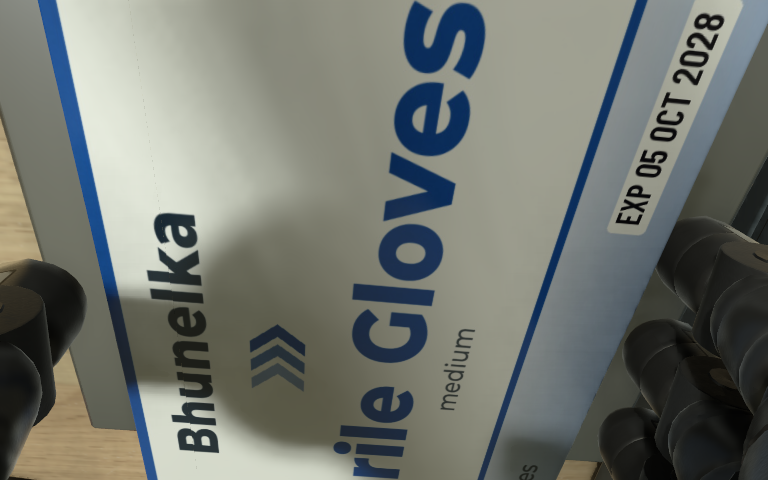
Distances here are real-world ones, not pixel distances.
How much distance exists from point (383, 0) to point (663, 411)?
0.378ft

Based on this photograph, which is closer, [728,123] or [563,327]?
[563,327]

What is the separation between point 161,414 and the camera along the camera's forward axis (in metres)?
0.152

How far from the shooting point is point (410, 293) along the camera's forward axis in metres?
0.127

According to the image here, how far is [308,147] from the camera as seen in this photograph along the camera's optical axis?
0.107 m

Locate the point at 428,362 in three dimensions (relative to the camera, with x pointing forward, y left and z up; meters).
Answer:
(0.140, -0.011, -0.030)

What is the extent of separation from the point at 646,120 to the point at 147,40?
0.088 metres

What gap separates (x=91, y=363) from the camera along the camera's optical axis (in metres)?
0.235

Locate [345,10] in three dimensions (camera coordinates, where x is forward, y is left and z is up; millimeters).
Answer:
(93, 6, 37)

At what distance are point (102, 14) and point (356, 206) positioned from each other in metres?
0.055

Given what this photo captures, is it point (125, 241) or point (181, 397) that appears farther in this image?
point (181, 397)

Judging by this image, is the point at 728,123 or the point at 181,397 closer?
the point at 181,397

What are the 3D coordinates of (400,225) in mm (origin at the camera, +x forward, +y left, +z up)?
(117, -3, 3)

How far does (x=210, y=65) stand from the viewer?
0.099m

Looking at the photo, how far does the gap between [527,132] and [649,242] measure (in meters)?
0.038

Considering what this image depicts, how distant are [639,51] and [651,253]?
44 millimetres

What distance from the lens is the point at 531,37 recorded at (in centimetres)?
9.6

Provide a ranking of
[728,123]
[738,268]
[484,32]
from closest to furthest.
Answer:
[484,32] < [738,268] < [728,123]

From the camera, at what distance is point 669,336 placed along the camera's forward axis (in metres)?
0.150

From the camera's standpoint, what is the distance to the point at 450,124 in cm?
10.5

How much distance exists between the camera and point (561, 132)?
105mm

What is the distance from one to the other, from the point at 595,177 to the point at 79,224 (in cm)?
16.8

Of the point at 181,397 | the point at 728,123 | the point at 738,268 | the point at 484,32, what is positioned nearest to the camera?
the point at 484,32
